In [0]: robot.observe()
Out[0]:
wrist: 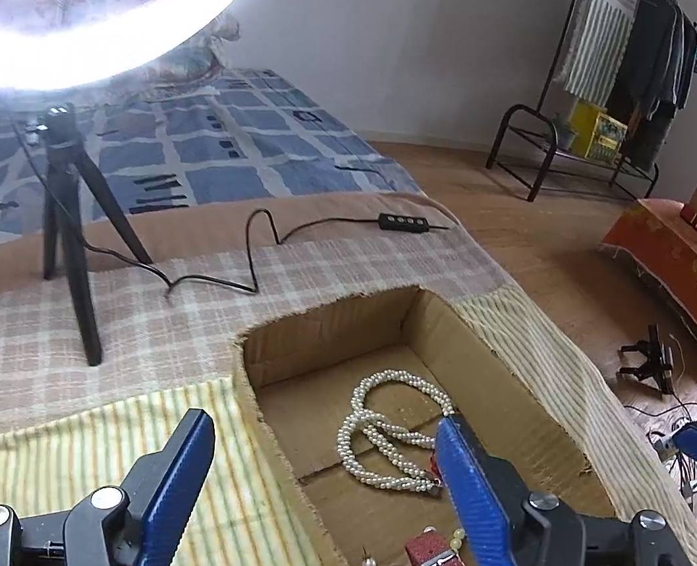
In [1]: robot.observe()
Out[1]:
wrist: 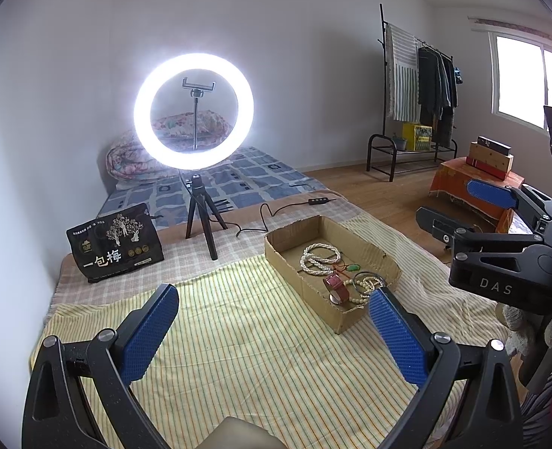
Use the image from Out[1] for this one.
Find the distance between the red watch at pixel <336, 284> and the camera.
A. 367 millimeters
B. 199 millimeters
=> A.
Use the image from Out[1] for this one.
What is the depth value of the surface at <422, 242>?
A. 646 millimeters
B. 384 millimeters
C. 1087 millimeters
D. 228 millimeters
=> C.
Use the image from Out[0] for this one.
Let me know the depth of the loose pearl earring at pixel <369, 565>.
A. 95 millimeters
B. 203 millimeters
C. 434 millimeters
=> B.
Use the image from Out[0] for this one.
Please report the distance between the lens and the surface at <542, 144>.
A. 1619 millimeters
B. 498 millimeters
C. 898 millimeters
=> A.
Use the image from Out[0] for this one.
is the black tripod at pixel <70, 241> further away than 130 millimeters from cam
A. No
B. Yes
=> B.
